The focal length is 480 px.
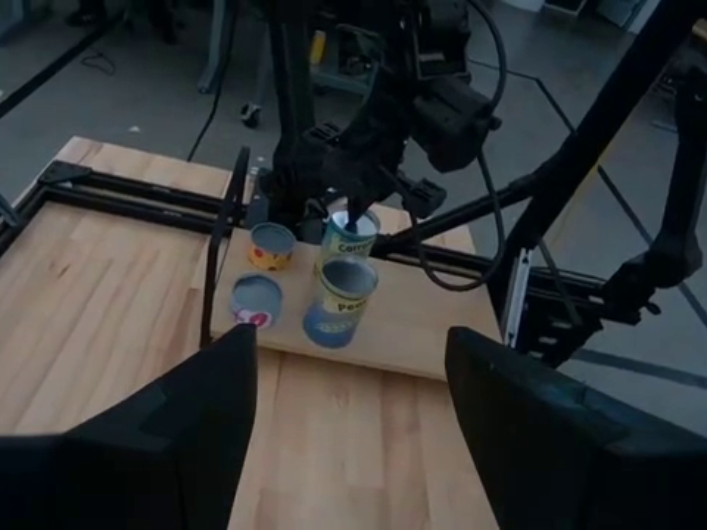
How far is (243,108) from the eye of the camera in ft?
9.393

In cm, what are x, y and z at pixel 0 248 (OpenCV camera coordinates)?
(-47.0, -2.3, 59.7)

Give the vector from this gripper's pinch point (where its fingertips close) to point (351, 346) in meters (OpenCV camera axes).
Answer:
(-0.006, 0.083, 0.492)

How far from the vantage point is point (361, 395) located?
60.7 cm

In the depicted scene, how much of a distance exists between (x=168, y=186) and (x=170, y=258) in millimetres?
159

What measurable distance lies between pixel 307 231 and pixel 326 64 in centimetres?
268.8

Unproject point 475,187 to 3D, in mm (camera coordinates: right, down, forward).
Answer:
(707, -455, 2870)

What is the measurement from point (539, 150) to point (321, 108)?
1566 millimetres

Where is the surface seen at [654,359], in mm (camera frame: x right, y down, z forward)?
(1352, 429, 2235)

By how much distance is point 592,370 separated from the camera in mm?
2063

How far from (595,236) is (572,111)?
1.664 metres

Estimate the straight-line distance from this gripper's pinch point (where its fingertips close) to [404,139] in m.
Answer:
0.453

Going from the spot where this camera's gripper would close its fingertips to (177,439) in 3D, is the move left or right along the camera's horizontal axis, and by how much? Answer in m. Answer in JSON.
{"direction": "left", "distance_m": 0.024}

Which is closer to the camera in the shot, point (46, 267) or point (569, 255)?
point (46, 267)

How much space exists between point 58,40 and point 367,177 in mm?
3254

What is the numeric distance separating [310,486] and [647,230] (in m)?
3.316

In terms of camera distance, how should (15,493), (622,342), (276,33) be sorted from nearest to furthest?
1. (15,493)
2. (276,33)
3. (622,342)

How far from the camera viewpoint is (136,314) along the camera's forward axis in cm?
59.3

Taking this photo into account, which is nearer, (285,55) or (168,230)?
(285,55)

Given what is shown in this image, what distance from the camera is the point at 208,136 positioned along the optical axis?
2550mm

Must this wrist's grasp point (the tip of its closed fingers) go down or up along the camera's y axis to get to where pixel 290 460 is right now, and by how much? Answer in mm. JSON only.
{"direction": "down", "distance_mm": 195}

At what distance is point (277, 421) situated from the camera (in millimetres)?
546

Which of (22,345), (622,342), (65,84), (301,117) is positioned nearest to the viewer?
(22,345)

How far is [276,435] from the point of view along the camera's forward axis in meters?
0.535

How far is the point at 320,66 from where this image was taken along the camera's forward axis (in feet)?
10.102

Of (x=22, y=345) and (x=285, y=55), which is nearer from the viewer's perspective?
(x=22, y=345)

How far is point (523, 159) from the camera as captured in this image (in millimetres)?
3275
